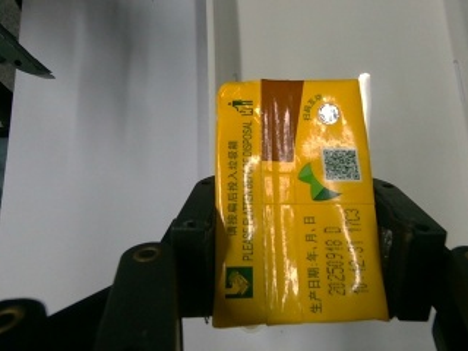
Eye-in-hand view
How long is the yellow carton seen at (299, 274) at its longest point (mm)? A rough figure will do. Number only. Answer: 61
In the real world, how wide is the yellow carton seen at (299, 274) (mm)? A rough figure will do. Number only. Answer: 39
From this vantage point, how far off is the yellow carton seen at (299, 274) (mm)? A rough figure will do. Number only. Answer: 74
